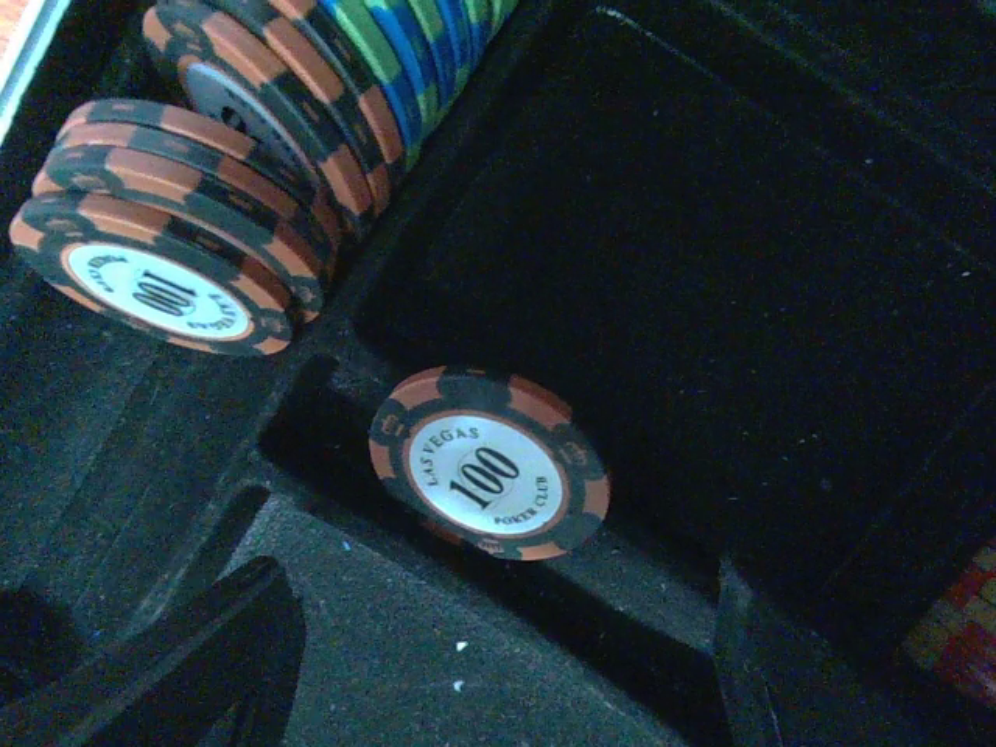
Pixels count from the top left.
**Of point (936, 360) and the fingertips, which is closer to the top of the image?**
point (936, 360)

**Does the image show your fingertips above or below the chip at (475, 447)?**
below

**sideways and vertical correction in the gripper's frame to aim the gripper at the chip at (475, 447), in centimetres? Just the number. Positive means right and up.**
-0.5, 2.0

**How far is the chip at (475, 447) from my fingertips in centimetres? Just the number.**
2.3

